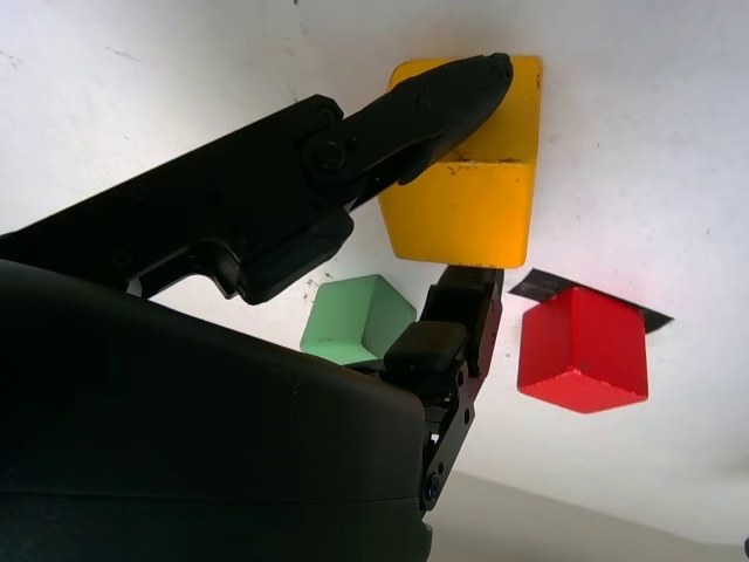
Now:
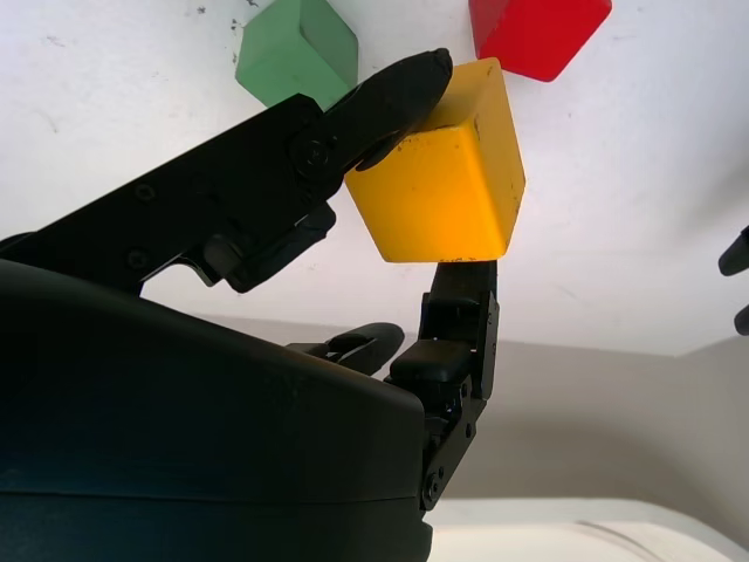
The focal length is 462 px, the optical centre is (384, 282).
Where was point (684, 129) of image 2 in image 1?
[724, 418]
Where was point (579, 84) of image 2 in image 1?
hidden
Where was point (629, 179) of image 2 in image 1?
[663, 431]
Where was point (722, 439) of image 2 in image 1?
out of view
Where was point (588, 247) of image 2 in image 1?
[615, 458]
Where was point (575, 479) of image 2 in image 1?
out of view
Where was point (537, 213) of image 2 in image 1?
[567, 429]
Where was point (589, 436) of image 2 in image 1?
out of view
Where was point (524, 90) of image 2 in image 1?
hidden
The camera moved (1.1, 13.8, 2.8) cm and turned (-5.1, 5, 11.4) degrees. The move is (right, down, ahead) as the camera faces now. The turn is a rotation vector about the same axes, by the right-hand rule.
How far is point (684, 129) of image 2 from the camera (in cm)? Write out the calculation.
Same point in image 1: (724, 418)
Lens distortion: small
Without the rotation = (724, 418) rotated by (5.1, -5, -11.4) degrees = (676, 308)
Shift in y = 308 - 129 = 179 px
Pixels from centre = 308 - 282 = 26 px
Depth = (focal length * move down - pixels from centre * move ahead) / shift = (462 * 13.8 - 26 * 2.8) / 179 = (6375.6 - 72.8) / 179 = 6302.8 / 179 = 35.2 cm
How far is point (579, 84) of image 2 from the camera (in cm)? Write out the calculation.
Same point in image 1: hidden, so can't triangulate
Depth: about 31.0 cm
